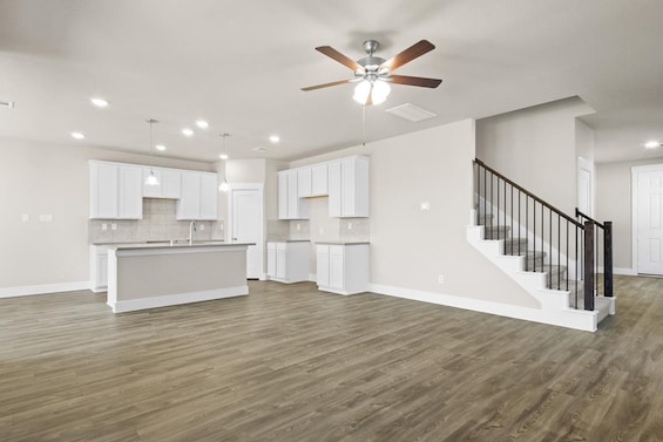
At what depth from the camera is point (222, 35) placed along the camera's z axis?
120 inches

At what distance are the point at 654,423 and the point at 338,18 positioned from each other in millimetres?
3472

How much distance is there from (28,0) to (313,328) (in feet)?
12.6

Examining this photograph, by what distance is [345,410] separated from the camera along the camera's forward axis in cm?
236

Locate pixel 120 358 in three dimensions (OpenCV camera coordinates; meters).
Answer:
(-1.96, 1.28, 3.34)

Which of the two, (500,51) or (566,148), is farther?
(566,148)

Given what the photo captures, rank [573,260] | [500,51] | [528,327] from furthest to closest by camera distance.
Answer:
1. [573,260]
2. [528,327]
3. [500,51]

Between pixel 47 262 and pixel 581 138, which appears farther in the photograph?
pixel 47 262

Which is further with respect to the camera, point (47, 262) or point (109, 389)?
point (47, 262)

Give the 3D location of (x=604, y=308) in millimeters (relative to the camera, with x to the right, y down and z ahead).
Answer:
(3545, 1144, 4581)

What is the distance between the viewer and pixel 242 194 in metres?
8.56

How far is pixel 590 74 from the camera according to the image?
376cm

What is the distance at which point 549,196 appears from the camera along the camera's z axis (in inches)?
211

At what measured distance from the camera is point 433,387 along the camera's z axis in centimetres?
270

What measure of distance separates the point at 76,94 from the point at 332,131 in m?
3.51

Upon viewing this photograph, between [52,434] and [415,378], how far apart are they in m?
2.45

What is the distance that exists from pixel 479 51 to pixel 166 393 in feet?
12.6

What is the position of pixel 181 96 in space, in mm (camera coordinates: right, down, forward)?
(-1836, -1518, 4482)

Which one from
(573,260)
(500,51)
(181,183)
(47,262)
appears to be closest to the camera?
(500,51)

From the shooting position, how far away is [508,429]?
7.00 feet

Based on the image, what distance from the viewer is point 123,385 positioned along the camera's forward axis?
277cm

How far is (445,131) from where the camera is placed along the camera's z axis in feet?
18.6

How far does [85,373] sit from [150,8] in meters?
2.93
